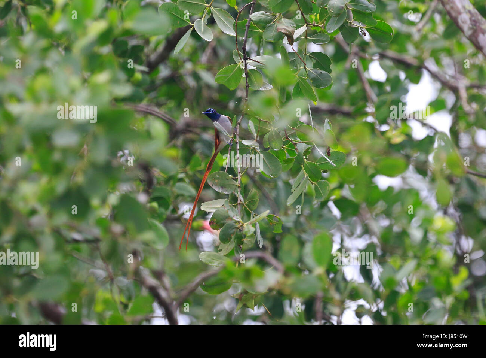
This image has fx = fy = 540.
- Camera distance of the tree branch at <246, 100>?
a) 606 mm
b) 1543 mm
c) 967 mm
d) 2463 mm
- c
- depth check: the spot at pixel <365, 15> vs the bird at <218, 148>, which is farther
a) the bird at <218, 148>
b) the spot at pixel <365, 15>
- a
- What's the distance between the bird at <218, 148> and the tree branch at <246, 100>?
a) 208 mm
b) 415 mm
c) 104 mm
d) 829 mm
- a
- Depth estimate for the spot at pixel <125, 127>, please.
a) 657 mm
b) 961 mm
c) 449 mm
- a
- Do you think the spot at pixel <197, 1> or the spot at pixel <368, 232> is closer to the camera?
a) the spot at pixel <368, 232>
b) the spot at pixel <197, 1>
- b
